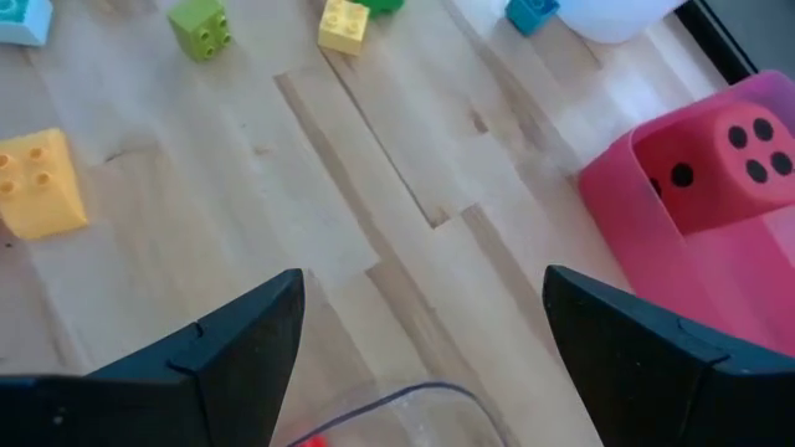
Pointing the fingers straight at the green brick at 200,42 calls for a shift of 14 cm left and 7 cm up.
The forward offset of the yellow brick at 42,211 from the gripper's fingertips along the approach axis is 12 cm.
For the fingertips to be even with the green brick at 200,42, the arm must advance 20 cm.
